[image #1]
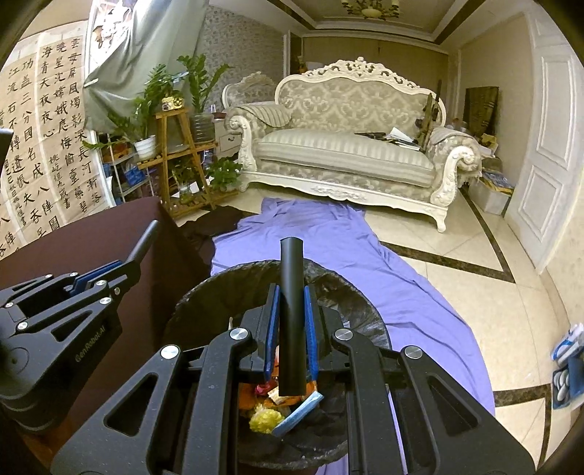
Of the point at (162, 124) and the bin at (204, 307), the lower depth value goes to the bin at (204, 307).
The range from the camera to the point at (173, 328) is 9 inches.
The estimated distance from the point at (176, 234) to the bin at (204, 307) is 6 inches.
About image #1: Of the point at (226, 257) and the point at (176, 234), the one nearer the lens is the point at (176, 234).
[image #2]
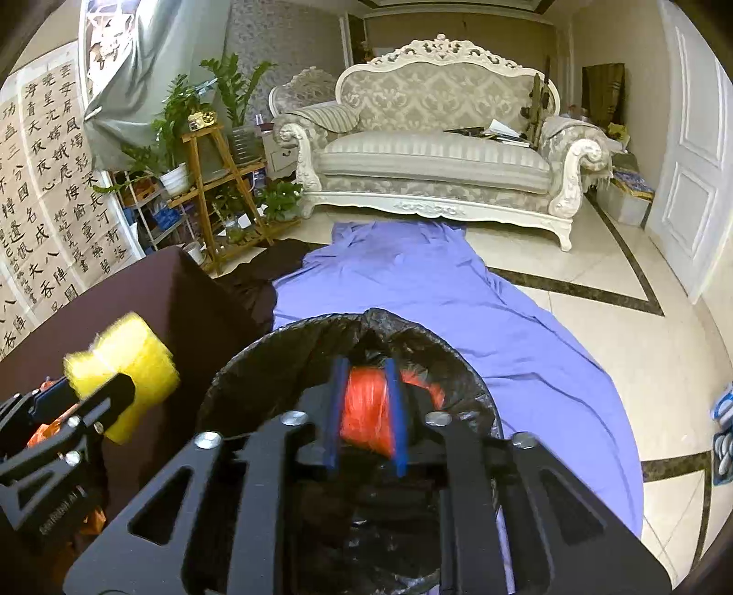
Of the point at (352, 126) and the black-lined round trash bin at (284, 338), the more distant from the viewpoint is the point at (352, 126).
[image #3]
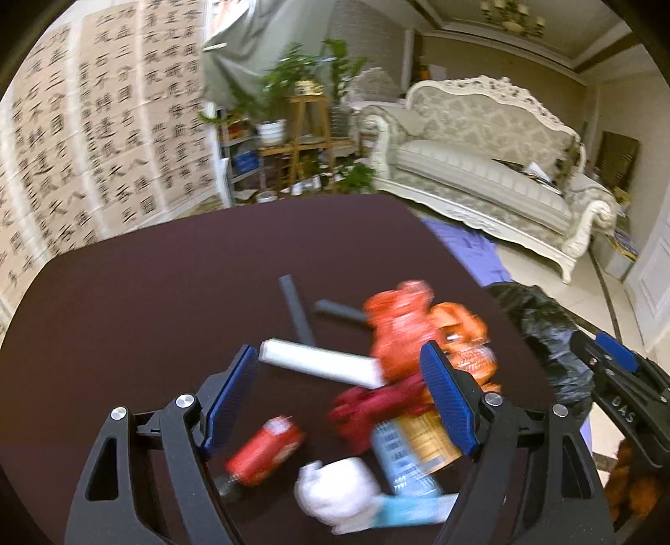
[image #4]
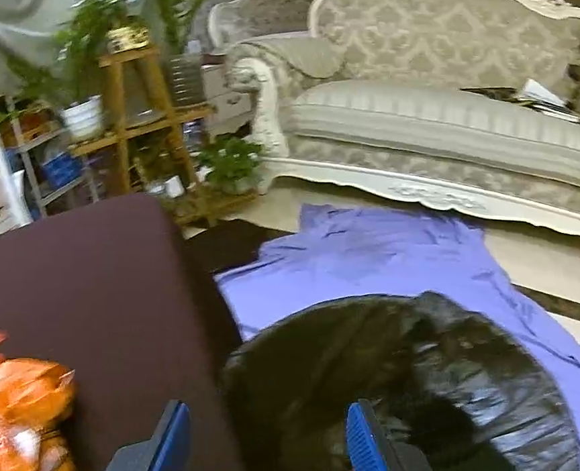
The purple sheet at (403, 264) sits 53 inches from the camera.
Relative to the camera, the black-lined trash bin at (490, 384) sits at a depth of 12 inches.
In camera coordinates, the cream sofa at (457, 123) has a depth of 54 inches.
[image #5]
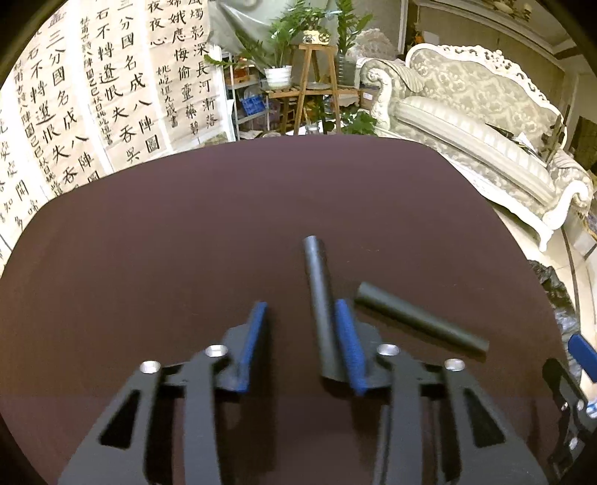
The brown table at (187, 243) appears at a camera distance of 6 inches.
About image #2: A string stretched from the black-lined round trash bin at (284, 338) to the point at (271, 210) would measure 52 inches.
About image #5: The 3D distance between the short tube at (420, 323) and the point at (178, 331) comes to 6 inches.
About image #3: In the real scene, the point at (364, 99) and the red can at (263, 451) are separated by 136 inches, point to point.
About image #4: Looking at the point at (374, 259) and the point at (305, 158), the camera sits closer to the point at (374, 259).
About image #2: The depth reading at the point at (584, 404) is 25 inches.
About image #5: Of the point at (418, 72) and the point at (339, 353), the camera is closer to the point at (339, 353).
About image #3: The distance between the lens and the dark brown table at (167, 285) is 10 inches.
